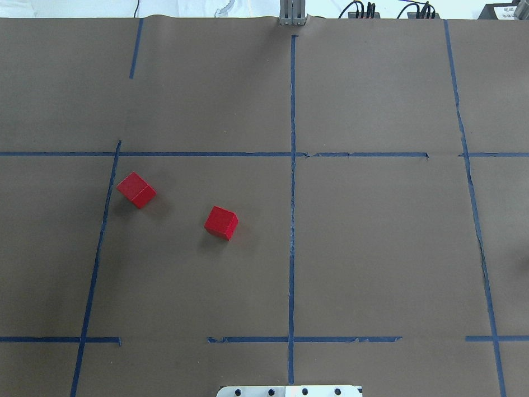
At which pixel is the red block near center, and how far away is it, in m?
(221, 222), 0.788 m
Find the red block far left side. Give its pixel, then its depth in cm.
(140, 193), 80.7 cm
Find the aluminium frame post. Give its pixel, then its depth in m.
(291, 13), 0.989 m
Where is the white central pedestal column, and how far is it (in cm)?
(242, 393), 71.1 cm
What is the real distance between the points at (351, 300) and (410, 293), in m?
0.120
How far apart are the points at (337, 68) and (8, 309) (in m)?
0.888
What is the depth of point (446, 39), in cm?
102.2
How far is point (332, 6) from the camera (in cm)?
119.7
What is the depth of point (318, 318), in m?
0.771
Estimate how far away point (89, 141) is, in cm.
90.4
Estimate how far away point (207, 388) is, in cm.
72.7
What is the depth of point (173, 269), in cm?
80.1
